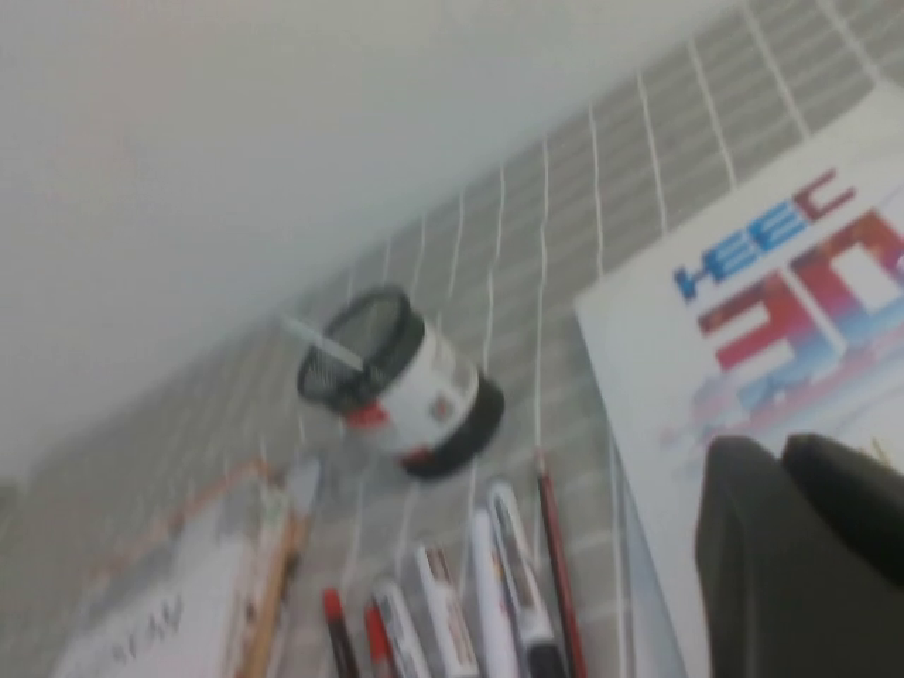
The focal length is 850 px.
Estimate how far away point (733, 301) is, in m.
0.423
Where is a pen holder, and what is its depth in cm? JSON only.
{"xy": [399, 379], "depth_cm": 49.3}
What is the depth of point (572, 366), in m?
0.504
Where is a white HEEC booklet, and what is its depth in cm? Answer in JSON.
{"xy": [763, 341], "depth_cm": 39.4}
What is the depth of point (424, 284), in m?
0.714
